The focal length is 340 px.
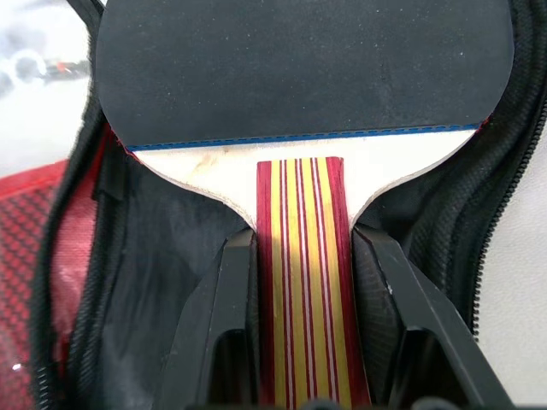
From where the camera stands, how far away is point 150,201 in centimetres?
13.7

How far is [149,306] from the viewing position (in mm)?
122

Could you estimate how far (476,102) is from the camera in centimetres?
9.9

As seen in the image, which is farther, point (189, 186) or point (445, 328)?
point (189, 186)

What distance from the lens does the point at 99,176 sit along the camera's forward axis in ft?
0.465

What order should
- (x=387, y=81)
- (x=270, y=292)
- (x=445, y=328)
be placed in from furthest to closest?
(x=387, y=81) > (x=270, y=292) > (x=445, y=328)

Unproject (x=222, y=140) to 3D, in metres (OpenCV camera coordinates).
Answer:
(-0.014, -0.020, 0.104)

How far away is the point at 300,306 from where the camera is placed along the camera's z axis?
77mm

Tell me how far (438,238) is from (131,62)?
4.39 inches

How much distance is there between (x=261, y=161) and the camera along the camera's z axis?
100 millimetres

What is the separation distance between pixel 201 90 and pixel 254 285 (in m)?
0.068

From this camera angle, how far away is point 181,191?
4.77 inches

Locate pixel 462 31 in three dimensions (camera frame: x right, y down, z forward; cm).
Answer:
(6.1, -5.5, 10.5)

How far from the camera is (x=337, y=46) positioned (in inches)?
4.20

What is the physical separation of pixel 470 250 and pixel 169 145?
101 millimetres

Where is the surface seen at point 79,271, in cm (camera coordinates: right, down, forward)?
(-7.3, 2.6, 12.9)

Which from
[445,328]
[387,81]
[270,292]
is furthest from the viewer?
[387,81]

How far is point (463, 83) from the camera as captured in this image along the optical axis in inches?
3.97

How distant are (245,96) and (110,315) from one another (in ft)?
0.304

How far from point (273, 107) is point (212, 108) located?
1.9 cm

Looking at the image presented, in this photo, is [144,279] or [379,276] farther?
[144,279]

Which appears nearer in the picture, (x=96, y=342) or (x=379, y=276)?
(x=379, y=276)

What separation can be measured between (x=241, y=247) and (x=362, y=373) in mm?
39
